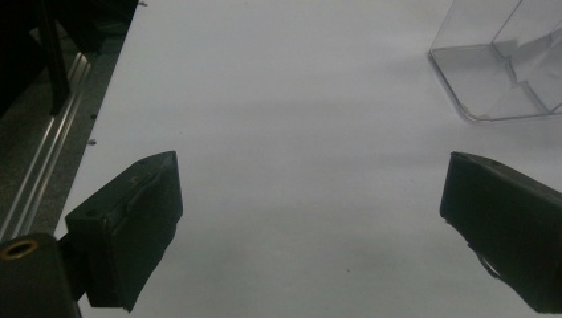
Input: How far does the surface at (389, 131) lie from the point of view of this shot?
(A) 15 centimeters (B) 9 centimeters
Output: A
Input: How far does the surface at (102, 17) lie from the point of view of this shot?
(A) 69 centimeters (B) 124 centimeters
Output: B
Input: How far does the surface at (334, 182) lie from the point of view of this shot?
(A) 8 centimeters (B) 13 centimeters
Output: B
